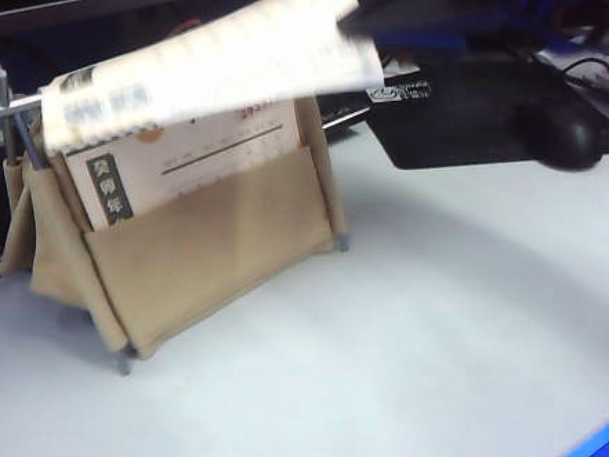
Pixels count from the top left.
In this image, the depth of the point at 555,292 is roughly 43.2 cm.
Measured from the camera, the point at 25,442 is 31.5 cm away.
Along the camera's viewing axis, the point at 488,158 is 58.8 cm out.
Straight-line distance, the point at 488,158 to the point at 24,51: 44.4 cm.
The point at 113,148 sits 32.9 cm from the camera.
The distance between the lens and the point at 127,2 is 51.1 cm.
Measured in 3D, the distance from the point at 555,292 to the point at 25,442 is 34.1 cm.
